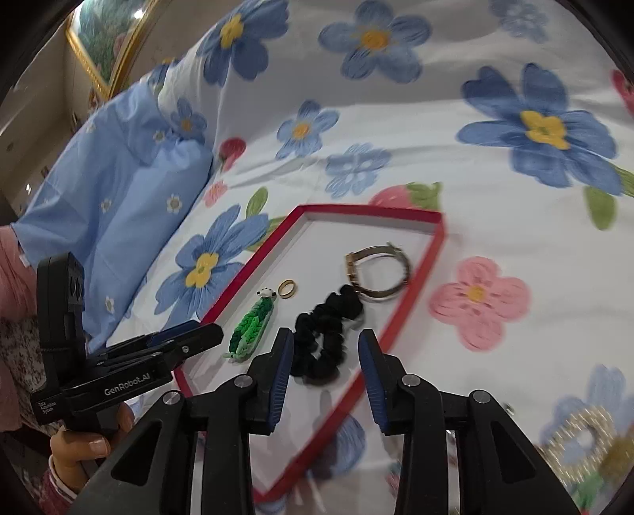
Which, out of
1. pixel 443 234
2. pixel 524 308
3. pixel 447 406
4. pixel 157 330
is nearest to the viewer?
pixel 447 406

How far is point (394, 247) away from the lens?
226 mm

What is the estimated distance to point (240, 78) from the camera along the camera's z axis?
37.2 cm

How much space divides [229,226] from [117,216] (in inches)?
16.78

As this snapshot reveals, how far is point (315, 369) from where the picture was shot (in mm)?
179

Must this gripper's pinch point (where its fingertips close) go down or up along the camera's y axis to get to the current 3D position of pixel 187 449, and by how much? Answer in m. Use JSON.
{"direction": "down", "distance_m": 0.021}

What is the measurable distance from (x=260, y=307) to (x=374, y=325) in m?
0.129

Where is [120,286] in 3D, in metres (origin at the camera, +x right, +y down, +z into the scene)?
(-0.500, 0.037, 0.452)

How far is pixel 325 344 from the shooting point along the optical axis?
0.183 m

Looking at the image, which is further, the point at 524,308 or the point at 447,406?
the point at 524,308

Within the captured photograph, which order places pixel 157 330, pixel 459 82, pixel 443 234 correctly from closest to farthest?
pixel 443 234
pixel 459 82
pixel 157 330

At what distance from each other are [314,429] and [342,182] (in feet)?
1.052

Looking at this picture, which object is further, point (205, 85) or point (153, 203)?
point (153, 203)

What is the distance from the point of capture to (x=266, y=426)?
0.066m

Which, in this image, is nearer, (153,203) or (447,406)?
(447,406)

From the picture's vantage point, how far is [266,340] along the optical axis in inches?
9.55

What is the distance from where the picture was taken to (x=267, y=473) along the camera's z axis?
5.68 inches

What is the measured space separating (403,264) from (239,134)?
0.519 meters

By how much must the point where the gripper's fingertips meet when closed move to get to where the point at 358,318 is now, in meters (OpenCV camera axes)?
(0.031, 0.004, 0.078)

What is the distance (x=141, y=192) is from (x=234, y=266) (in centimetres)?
46.8

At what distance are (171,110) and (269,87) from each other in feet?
1.280

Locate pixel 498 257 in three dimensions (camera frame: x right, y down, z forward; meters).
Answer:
(0.150, -0.012, 0.168)

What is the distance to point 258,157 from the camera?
481 mm

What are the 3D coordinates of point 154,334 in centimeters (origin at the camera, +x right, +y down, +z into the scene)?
(-15.6, 5.8, 18.2)

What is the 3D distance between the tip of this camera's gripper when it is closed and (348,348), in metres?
0.073

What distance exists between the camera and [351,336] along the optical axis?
0.199 meters

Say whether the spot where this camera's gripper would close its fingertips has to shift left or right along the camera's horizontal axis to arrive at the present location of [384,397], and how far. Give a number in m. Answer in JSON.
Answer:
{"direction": "right", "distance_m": 0.020}
